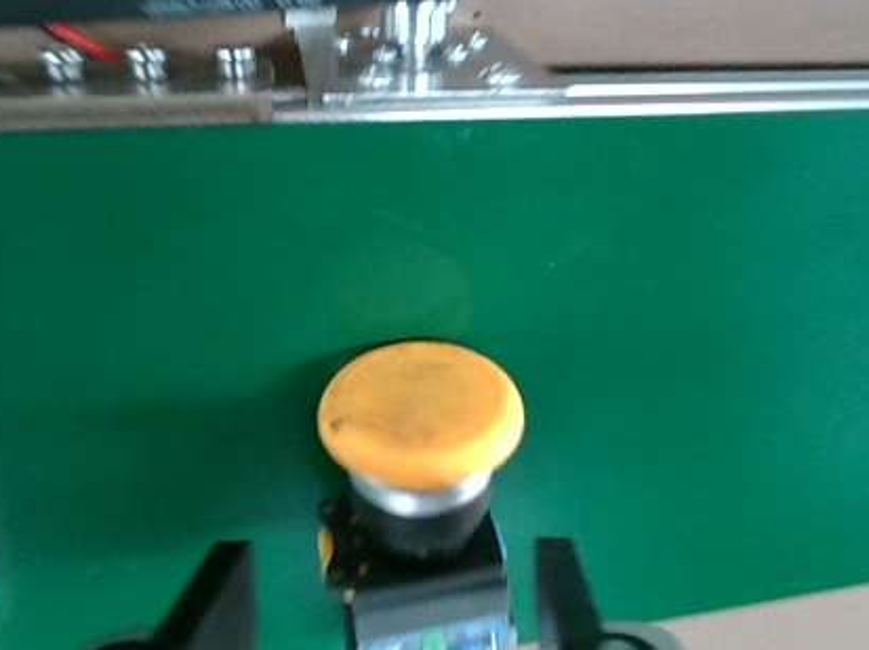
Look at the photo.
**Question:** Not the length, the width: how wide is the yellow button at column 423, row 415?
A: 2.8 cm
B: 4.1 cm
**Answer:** B

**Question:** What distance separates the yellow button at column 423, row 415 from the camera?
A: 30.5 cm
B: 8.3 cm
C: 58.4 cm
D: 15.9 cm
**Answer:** D

